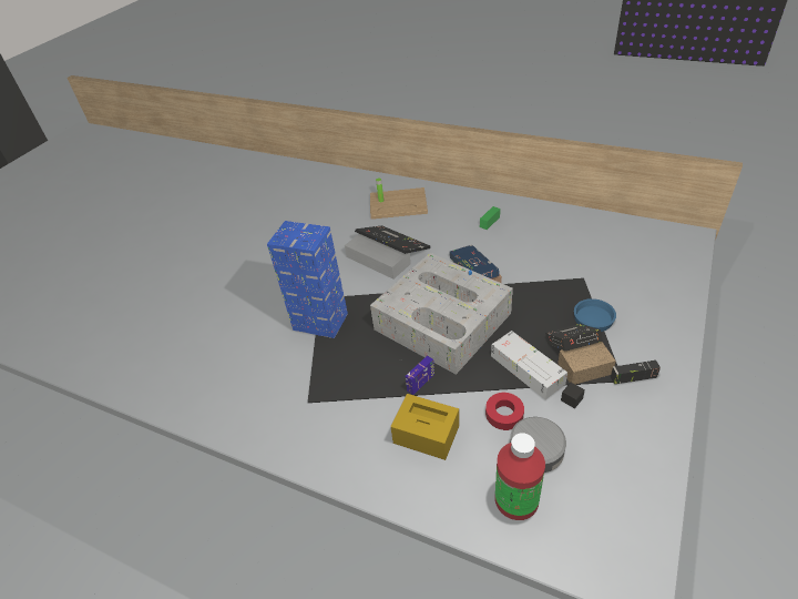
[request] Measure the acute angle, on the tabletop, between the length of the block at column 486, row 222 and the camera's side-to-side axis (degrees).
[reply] 52
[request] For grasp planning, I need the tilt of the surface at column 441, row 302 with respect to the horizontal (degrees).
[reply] 0
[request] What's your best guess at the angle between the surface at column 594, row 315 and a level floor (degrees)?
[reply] 0
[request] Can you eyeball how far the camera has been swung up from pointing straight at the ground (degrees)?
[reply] 47
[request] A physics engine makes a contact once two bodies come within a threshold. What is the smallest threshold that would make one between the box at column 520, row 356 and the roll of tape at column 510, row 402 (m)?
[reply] 0.04
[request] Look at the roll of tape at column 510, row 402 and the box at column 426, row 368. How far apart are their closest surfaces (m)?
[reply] 0.11
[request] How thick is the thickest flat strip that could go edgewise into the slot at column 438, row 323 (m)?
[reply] 0.04
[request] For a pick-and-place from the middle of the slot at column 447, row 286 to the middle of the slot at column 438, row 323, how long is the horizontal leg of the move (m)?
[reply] 0.10
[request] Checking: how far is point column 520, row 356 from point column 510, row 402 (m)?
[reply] 0.09
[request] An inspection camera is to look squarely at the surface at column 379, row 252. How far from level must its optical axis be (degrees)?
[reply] 90
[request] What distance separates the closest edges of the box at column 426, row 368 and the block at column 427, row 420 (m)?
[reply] 0.03
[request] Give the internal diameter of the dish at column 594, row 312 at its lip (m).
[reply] 0.07
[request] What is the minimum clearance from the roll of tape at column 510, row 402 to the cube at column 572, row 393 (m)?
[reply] 0.07
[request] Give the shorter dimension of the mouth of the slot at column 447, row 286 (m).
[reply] 0.03
